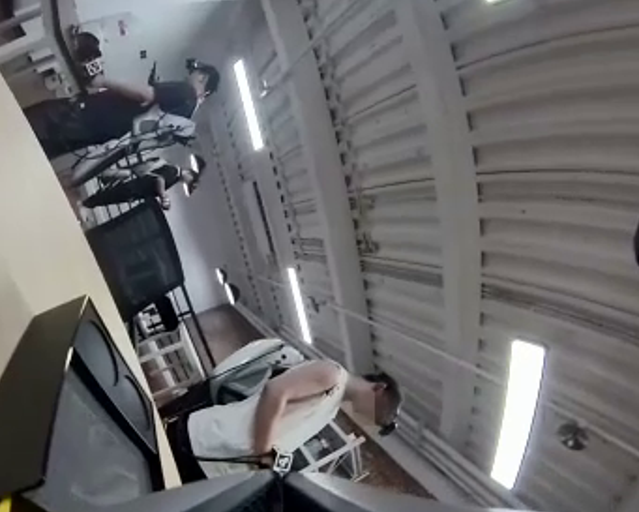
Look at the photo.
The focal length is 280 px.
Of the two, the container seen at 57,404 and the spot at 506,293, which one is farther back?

the spot at 506,293

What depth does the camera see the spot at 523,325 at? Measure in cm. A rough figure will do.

183 cm

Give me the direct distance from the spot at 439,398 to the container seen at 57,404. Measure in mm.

3291 mm

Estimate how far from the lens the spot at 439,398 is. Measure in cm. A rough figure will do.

270 cm

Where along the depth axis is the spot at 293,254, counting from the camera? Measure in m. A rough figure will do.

4.71 m

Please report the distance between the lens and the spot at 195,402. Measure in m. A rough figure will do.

2.07 m

